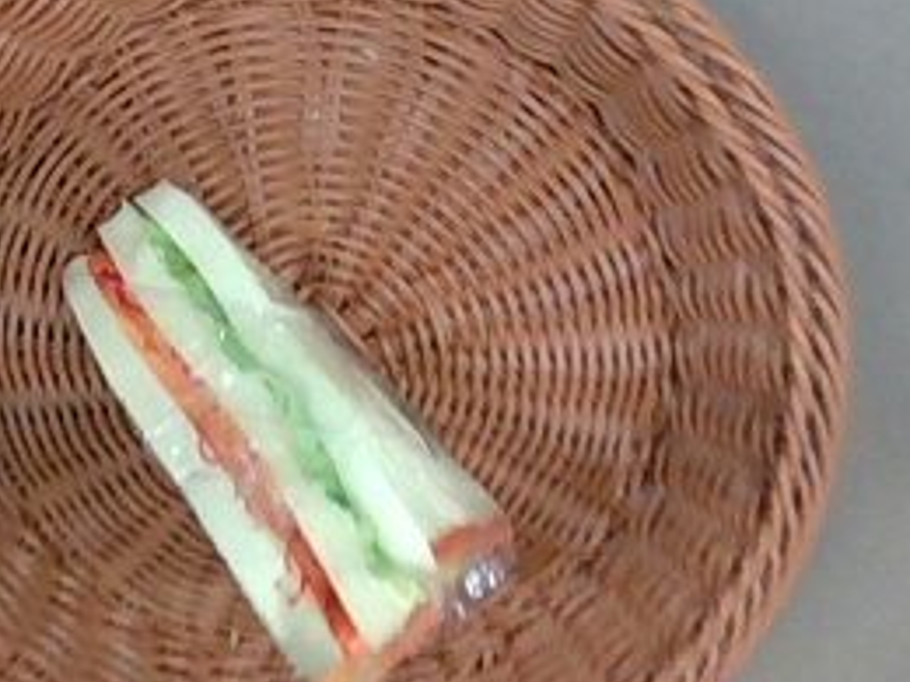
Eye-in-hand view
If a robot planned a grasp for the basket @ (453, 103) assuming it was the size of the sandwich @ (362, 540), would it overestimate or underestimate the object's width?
Underestimate.
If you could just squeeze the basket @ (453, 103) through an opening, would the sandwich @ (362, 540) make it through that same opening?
Yes.
